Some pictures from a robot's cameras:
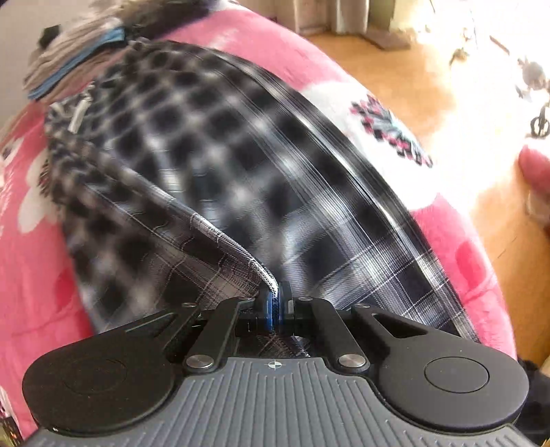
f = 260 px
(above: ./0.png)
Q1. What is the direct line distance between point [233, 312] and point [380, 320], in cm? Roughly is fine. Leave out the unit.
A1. 5

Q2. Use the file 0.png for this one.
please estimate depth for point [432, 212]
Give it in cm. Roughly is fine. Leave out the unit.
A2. 22

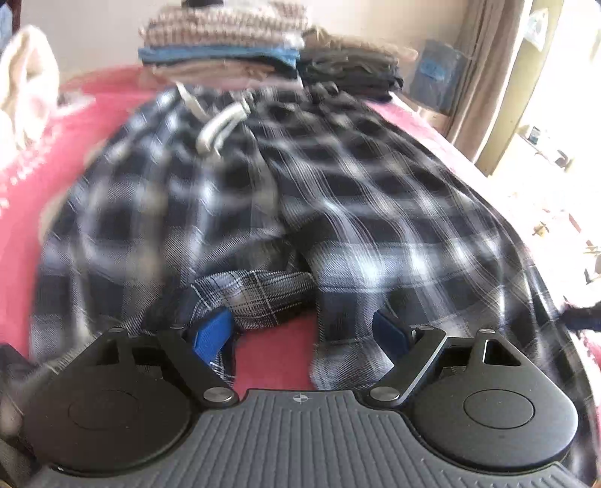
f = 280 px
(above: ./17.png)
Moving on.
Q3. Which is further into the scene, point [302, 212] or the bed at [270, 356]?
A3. point [302, 212]

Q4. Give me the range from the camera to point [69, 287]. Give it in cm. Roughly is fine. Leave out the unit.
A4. 12

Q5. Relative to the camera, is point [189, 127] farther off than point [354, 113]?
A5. no

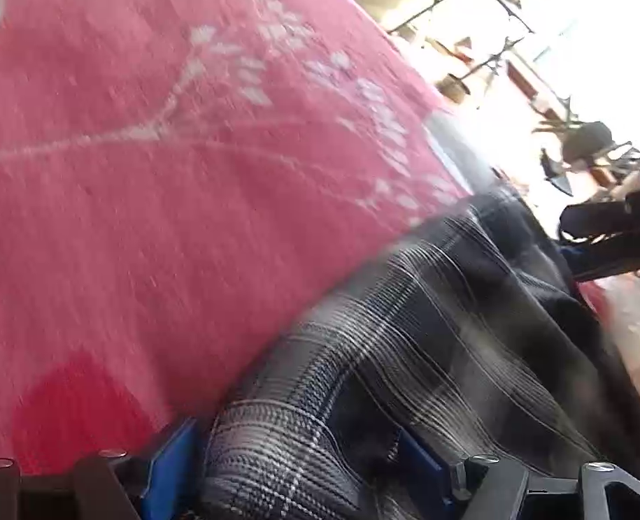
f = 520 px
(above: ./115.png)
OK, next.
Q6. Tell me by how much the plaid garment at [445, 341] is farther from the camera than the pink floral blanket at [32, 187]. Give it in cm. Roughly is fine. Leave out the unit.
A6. 3

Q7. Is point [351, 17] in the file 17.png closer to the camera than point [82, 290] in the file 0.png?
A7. no

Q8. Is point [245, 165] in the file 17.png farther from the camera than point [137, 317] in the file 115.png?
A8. yes

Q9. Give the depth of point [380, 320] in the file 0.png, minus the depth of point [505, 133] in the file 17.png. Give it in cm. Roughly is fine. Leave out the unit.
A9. -118

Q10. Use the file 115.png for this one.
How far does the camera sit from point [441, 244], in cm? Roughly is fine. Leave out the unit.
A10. 21

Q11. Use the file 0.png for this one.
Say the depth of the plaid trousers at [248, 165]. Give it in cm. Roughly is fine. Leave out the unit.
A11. 24

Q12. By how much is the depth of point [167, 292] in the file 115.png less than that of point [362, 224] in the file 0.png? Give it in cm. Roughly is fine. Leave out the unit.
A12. 5

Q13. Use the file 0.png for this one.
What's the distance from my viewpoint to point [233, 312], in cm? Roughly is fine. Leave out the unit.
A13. 9

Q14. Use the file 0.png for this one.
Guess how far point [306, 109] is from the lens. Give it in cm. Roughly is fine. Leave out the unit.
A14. 26

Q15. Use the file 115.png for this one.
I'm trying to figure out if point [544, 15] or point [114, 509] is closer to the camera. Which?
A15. point [114, 509]

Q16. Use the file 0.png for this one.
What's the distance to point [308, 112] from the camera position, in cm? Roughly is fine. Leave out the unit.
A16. 26

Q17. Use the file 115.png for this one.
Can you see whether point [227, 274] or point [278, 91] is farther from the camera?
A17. point [278, 91]

